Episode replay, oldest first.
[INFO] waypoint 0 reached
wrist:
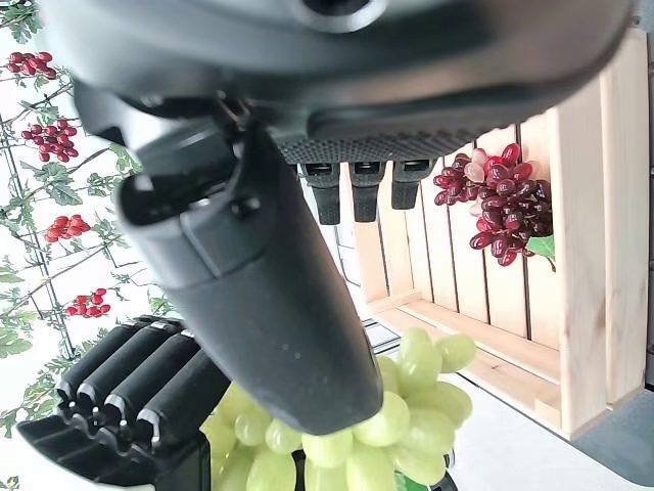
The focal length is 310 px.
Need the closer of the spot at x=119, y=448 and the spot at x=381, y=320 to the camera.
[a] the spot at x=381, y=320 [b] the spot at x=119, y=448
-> [b]
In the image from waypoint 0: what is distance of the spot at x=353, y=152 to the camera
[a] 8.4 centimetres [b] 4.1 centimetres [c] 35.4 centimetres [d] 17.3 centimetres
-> [a]
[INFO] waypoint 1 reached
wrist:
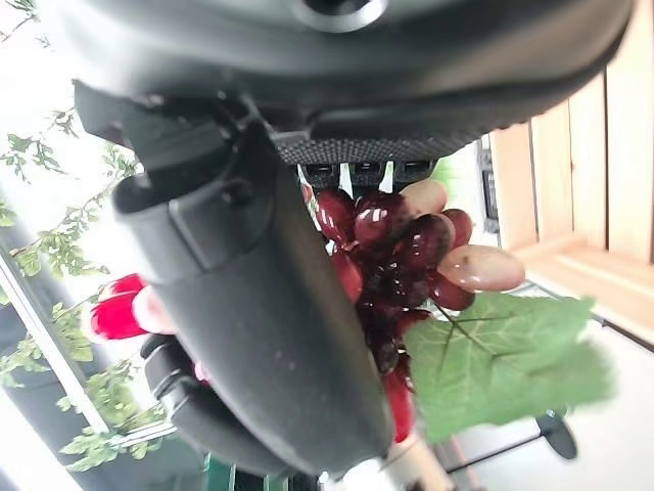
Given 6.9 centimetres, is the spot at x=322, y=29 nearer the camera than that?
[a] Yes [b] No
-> [a]
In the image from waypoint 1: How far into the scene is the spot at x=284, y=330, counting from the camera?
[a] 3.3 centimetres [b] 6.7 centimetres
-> [b]
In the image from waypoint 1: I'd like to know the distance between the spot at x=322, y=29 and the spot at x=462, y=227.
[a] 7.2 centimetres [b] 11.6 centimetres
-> [b]
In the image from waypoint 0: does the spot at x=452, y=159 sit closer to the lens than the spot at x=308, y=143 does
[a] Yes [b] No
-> [b]
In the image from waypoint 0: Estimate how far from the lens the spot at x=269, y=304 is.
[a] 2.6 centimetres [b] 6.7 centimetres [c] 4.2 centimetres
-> [b]
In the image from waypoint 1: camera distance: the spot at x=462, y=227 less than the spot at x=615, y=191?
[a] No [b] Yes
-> [b]
